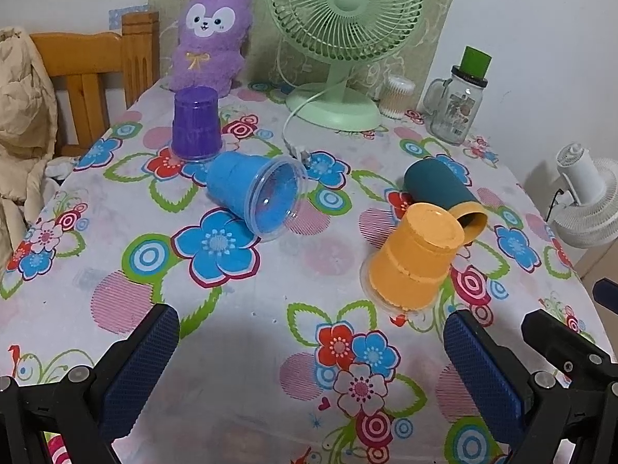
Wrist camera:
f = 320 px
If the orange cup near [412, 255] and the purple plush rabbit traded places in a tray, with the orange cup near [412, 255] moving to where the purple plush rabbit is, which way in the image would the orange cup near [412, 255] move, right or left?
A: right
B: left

B

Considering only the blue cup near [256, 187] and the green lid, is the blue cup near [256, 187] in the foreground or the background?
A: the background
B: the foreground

B

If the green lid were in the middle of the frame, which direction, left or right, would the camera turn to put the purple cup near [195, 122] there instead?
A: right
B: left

B

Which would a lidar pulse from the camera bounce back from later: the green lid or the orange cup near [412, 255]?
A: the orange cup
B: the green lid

B

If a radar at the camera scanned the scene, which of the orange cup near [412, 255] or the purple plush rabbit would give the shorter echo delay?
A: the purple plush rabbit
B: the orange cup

B

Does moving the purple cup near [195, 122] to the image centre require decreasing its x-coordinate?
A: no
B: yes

A

